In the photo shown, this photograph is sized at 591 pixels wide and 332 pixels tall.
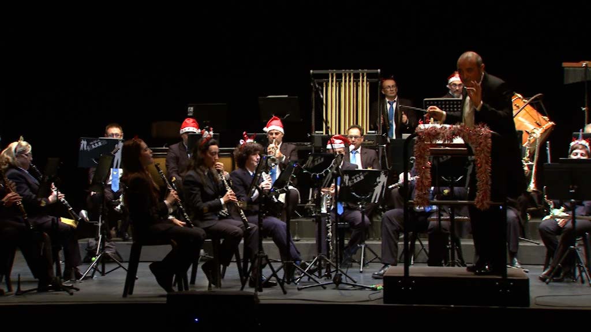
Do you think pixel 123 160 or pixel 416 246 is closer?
pixel 123 160

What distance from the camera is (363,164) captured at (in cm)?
1784

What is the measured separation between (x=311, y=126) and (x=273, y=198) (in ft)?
18.3

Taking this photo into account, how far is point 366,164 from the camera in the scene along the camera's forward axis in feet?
58.4

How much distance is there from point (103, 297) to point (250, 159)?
296cm

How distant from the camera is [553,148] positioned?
67.4ft

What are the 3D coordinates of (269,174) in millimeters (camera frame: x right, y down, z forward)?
(-284, 92, 16094)

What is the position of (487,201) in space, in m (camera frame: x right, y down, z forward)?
(1.33, 0.25, 10.12)

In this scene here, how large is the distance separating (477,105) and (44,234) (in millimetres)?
5268

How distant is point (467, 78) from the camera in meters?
10.1

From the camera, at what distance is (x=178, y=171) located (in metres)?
18.8

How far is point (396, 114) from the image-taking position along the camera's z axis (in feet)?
63.5

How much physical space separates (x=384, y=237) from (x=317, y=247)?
0.71 m

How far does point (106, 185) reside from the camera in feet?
57.9

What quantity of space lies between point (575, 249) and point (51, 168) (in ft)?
16.6

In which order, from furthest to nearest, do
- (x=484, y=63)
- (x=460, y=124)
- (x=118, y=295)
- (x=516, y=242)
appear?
(x=484, y=63), (x=516, y=242), (x=118, y=295), (x=460, y=124)

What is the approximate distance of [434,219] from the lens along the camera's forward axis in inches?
549

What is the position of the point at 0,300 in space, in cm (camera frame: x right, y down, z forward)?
(-250, 114, 1234)

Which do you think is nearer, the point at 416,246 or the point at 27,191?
the point at 27,191

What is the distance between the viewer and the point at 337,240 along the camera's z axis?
14.0m

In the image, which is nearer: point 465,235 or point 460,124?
point 460,124

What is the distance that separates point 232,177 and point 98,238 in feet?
9.76

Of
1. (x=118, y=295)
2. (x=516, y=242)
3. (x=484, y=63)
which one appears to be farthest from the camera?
(x=484, y=63)
